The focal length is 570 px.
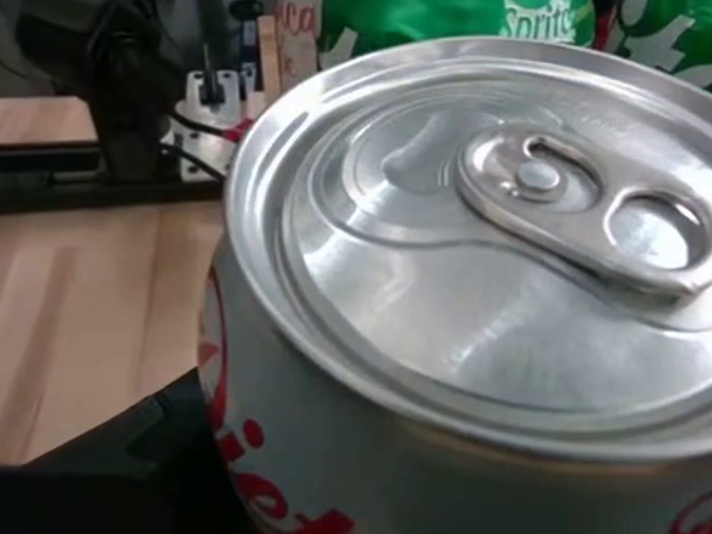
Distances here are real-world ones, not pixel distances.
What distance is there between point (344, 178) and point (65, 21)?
39.6 cm

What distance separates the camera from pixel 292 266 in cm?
6.4

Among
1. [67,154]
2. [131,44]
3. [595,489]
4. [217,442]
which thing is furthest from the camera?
[67,154]

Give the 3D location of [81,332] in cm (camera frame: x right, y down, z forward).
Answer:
(-18.2, 4.4, 40.3)

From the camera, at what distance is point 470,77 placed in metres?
0.085

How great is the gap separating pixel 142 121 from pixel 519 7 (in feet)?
1.335

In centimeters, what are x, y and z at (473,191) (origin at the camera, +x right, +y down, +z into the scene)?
(1.5, -0.9, 6.8)

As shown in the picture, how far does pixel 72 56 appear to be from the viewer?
0.398 meters

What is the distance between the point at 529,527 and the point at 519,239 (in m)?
0.031

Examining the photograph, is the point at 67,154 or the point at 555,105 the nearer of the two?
the point at 555,105

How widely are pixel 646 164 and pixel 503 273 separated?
0.028m

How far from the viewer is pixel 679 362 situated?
0.181 feet

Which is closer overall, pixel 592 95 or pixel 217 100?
pixel 592 95

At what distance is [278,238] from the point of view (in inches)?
2.61

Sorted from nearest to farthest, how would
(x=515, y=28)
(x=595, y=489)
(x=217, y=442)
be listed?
(x=595, y=489), (x=217, y=442), (x=515, y=28)

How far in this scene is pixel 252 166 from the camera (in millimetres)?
72

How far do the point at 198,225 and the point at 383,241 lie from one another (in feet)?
1.434

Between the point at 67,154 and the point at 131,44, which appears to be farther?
the point at 67,154

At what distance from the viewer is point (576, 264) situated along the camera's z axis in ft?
0.207

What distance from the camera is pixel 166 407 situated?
7.5 centimetres

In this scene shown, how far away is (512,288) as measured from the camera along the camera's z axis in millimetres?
62

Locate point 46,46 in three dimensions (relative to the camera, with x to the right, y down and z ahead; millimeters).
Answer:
(-205, -147, 399)

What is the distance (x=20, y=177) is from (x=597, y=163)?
1.679ft
